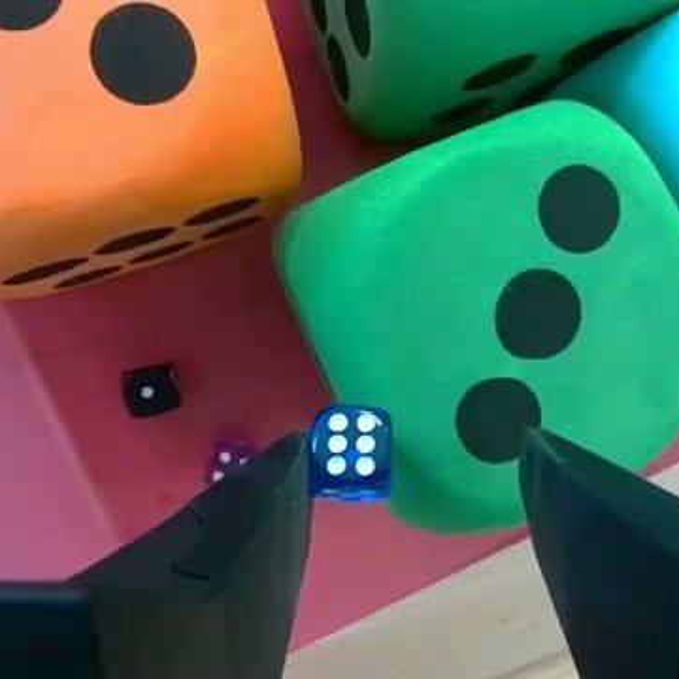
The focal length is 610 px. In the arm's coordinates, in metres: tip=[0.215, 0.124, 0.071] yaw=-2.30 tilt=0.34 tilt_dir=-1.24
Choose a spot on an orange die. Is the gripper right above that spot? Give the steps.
Orange die: at (48, 140)
Going straight down, the gripper lands at: (415, 445)
Gap right in the picture: about -0.062 m
Gap up in the picture: about 0.053 m
Picture right, in the arm's axes = (cos(yaw), sin(yaw)) = (cos(-2.30), sin(-2.30)) = (-0.666, -0.746)
Picture up, in the arm's axes = (-sin(yaw), cos(yaw)) = (0.746, -0.666)
Move = gap right * picture right + gap up * picture up = -0.062 * (-0.666, -0.746) + 0.053 * (0.746, -0.666) = (0.081, 0.011) m
Goal = tip + move = (0.215, 0.124) + (0.081, 0.011) = (0.296, 0.135) m
Distance to move = sqrt(0.081^2 + 0.011^2) = 0.082 m
Lined up (within 0.02 m)? 0.082 >= 0.02, so no
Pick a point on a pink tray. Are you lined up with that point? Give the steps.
Pink tray: at (34, 478)
Going straight down, the gripper lands at: (415, 445)
Gap right in the picture: about -0.096 m
Gap up in the picture: about -0.024 m
Picture right, in the arm's axes = (cos(yaw), sin(yaw)) = (cos(-2.30), sin(-2.30)) = (-0.666, -0.746)
Picture up, in the arm's axes = (-sin(yaw), cos(yaw)) = (0.746, -0.666)
Move = gap right * picture right + gap up * picture up = -0.096 * (-0.666, -0.746) + (-0.024) * (0.746, -0.666) = (0.046, 0.088) m
Goal = tip + move = (0.215, 0.124) + (0.046, 0.088) = (0.261, 0.212) m
Distance to move = sqrt(0.046^2 + 0.088^2) = 0.099 m
Lined up (within 0.02 m)? 0.099 >= 0.02, so no
